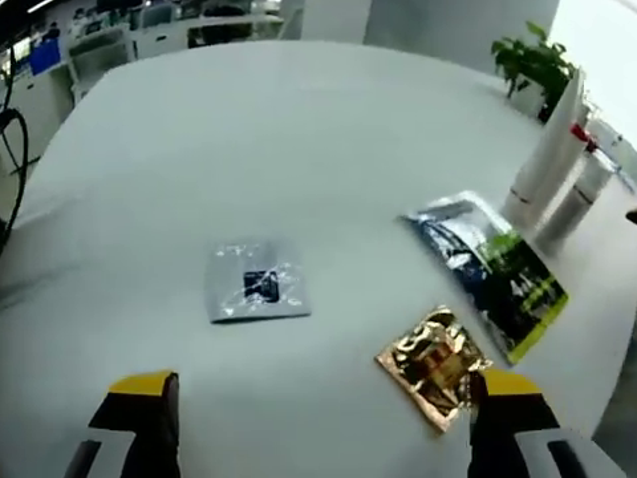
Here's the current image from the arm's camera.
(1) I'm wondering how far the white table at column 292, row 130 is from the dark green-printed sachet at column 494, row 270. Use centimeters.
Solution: 26.6
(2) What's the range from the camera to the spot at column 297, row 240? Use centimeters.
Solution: 20.7
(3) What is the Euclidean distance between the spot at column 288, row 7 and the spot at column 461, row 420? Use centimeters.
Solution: 323.1
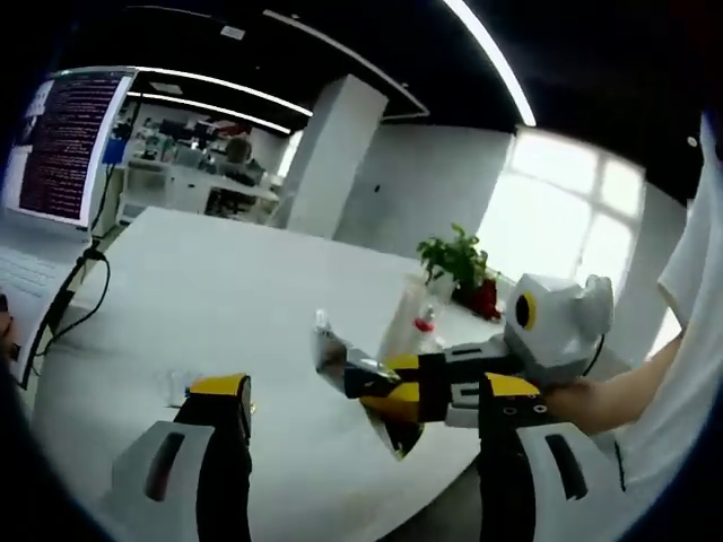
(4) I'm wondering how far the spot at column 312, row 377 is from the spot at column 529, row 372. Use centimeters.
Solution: 31.9
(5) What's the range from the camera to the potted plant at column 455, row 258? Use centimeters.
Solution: 106.1
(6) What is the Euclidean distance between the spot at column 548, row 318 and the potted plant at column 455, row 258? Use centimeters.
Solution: 99.7
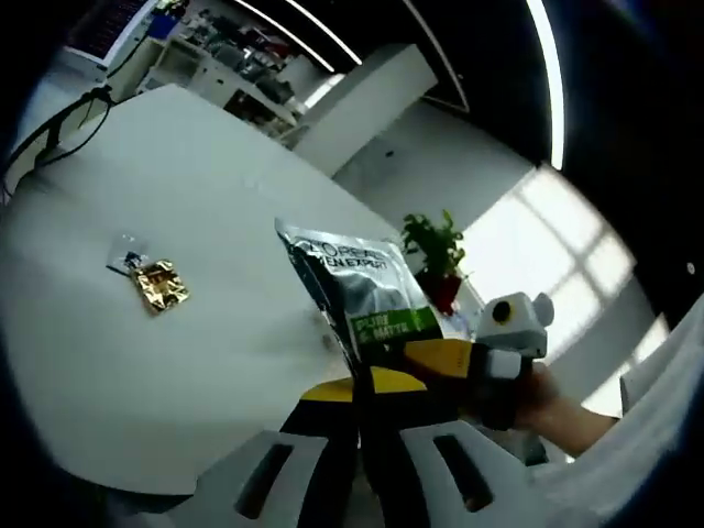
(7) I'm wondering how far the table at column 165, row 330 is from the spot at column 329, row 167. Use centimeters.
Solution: 319.5
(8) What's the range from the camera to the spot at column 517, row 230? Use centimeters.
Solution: 215.7
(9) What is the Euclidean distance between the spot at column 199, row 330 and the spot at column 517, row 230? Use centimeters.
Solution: 281.7
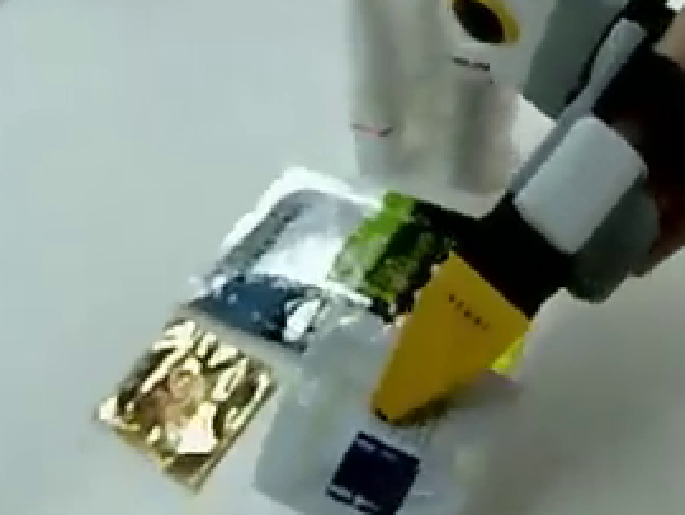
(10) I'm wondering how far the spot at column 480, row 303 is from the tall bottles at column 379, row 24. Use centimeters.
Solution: 17.5
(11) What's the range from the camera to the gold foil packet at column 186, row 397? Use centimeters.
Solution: 22.4
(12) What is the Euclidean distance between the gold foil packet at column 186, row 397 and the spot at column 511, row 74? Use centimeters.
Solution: 18.8
